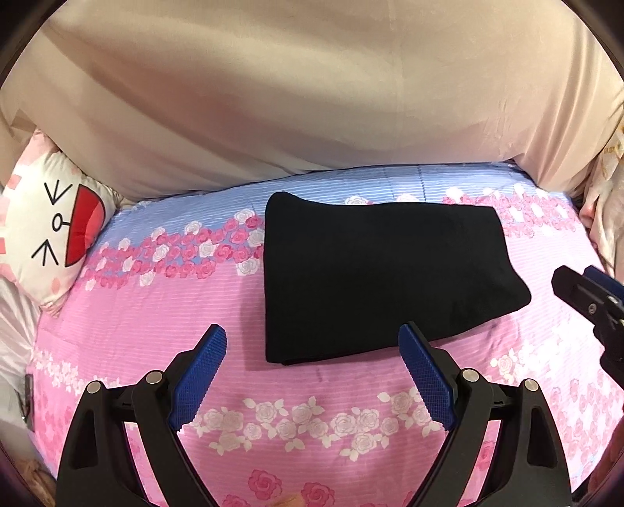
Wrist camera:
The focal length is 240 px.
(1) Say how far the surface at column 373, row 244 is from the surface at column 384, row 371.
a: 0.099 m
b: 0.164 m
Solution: b
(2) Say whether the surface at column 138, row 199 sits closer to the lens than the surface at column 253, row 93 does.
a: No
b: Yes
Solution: a
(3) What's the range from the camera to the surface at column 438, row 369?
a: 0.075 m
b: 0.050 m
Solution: a
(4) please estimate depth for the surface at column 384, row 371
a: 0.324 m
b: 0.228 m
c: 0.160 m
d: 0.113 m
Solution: b
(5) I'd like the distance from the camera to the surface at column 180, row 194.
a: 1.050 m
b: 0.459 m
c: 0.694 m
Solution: b
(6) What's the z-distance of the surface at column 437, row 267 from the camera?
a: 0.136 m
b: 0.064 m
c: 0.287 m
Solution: c
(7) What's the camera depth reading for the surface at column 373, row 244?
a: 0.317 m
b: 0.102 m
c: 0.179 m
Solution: a
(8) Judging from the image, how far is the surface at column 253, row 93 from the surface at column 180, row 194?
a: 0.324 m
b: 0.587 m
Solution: a
